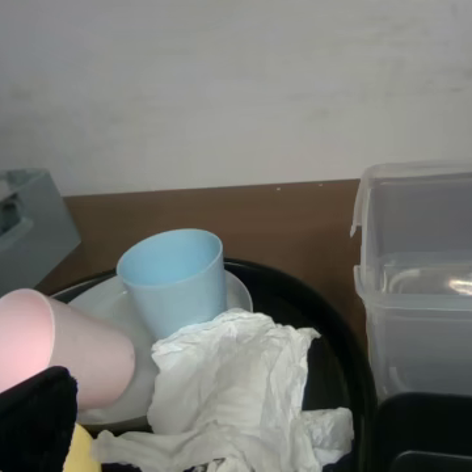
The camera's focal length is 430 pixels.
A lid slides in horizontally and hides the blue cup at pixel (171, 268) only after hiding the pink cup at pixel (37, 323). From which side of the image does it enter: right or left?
left
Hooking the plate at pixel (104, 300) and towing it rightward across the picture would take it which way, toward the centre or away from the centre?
toward the centre
